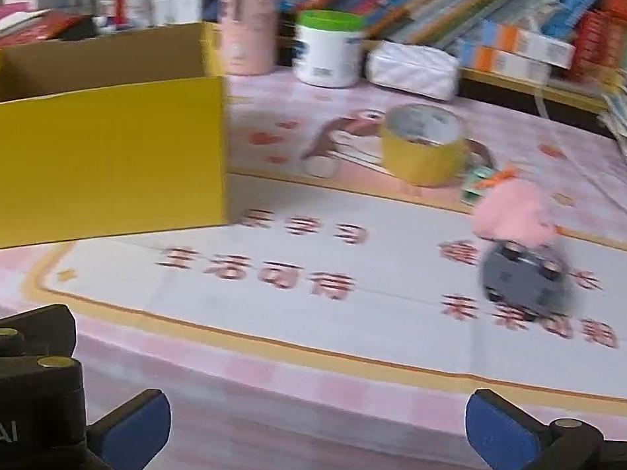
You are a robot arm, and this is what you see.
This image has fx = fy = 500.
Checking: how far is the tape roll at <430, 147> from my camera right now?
About 17.2 in.
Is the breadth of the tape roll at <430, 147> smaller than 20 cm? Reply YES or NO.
YES
